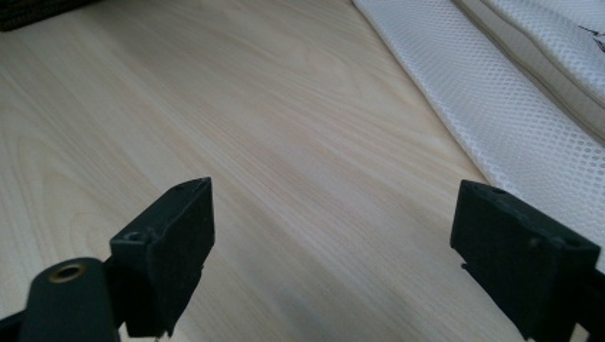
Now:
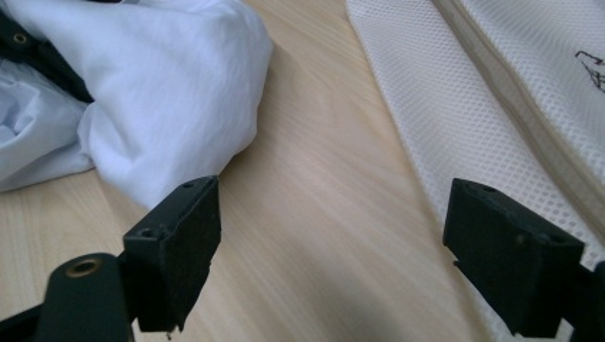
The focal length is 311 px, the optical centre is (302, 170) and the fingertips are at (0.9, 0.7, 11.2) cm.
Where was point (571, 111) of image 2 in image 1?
[595, 64]
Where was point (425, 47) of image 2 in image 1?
[437, 24]
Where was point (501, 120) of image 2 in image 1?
[523, 82]
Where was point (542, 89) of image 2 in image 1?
[564, 48]
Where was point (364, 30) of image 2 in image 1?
[374, 12]
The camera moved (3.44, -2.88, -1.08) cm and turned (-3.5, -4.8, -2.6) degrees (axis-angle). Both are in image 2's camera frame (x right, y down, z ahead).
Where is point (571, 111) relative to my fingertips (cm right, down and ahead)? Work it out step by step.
In image 1: (595, 64)
Lens distortion: small
With the camera's turn undone = (595, 64) rotated by (3.5, 4.8, 2.6) degrees = (662, 47)
Shift in x = 662 - 571 = 91 px
Pixels from centre = 662 - 302 = 360 px
Depth = (focal length * move right - pixels from centre * move ahead) / shift = (311 * 3.44 - 360 * (-1.08)) / 91 = (1069.84 - (-388.8)) / 91 = 1458.64 / 91 = 16.0 cm
Right of the camera: about 14.0 cm
Down from the camera: about -3.1 cm
Offset = (right, down, depth) - fingertips = (14.0, -3.1, 16.0) - (0.9, 0.7, 11.2) = (13.1, -3.8, 4.8) cm
Is that point where the fingertips would close? no
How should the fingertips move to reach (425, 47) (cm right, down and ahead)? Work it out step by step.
In image 1: (437, 24)
Lens distortion: small
With the camera's turn undone = (437, 24) rotated by (3.5, 4.8, 2.6) degrees = (482, 1)
Shift in x = 482 - 425 = 57 px
Pixels from centre = 482 - 302 = 180 px
Depth = (focal length * move right - pixels from centre * move ahead) / shift = (311 * 3.44 - 180 * (-1.08)) / 57 = (1069.84 - (-194.4)) / 57 = 1264.24 / 57 = 22.2 cm
Right of the camera: about 8.9 cm
Down from the camera: about -8.8 cm
Offset = (right, down, depth) - fingertips = (8.9, -8.8, 22.2) - (0.9, 0.7, 11.2) = (8.0, -9.5, 11.0) cm
Is that point where the fingertips would close? no
